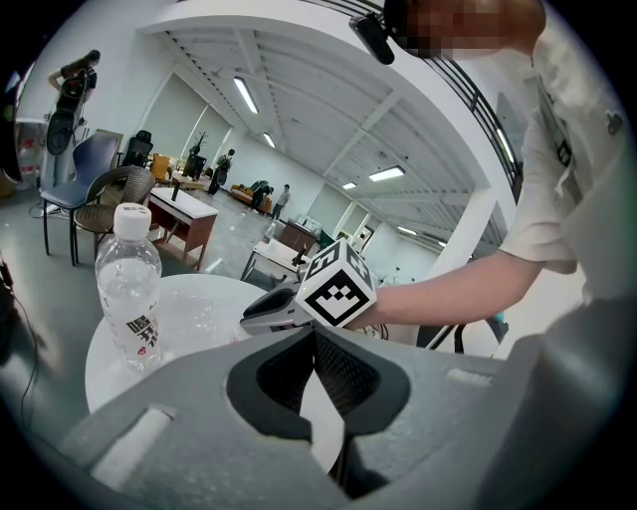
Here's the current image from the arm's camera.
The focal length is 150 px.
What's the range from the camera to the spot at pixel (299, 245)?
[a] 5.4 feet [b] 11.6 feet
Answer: b
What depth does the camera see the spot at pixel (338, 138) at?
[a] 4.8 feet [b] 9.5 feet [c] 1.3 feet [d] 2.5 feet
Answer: b
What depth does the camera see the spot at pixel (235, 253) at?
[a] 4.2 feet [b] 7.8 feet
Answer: b
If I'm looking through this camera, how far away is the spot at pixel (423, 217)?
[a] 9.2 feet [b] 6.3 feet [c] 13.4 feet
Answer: c
